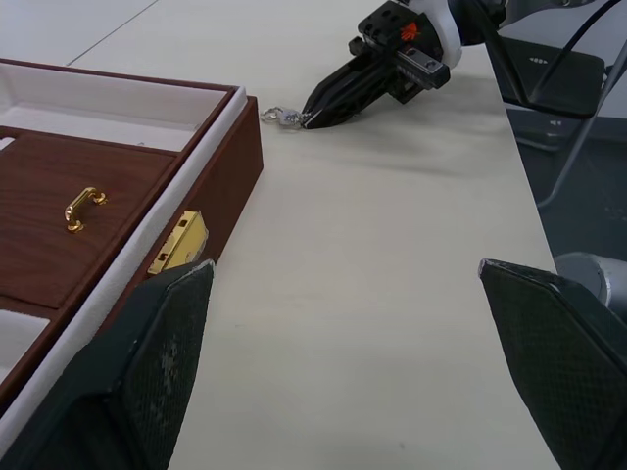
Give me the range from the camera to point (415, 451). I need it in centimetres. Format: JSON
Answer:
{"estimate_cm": 14.2}
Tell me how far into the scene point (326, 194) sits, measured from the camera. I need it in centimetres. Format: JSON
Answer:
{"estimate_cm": 24.3}
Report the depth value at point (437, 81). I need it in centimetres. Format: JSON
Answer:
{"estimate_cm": 24.6}
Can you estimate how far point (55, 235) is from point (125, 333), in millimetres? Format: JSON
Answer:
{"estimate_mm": 96}
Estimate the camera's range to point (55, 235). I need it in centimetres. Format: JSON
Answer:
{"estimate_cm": 13.5}
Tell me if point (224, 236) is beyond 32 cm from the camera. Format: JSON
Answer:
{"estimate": false}
